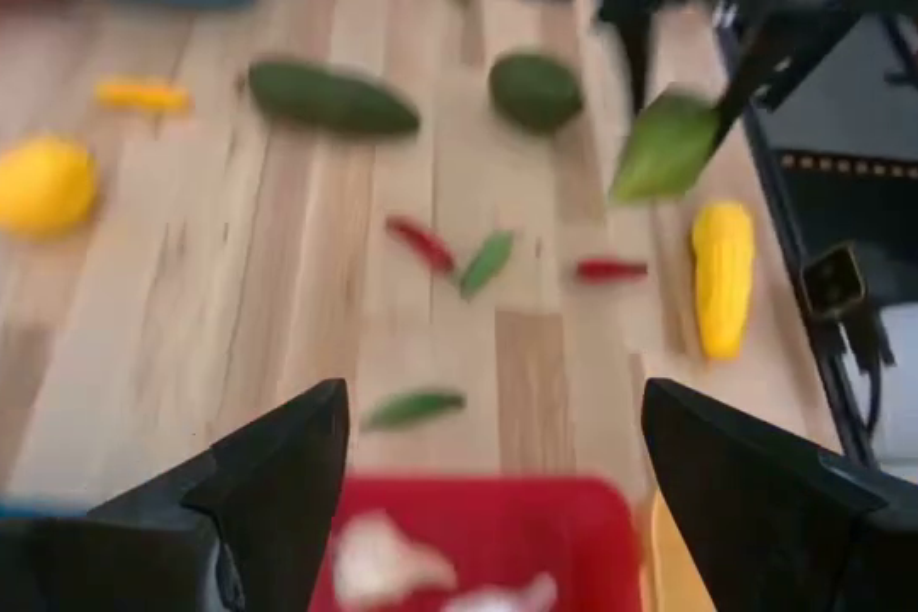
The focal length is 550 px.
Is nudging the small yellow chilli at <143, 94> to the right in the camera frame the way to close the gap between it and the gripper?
Yes.
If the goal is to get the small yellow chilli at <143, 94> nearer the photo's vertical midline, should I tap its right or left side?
Left.
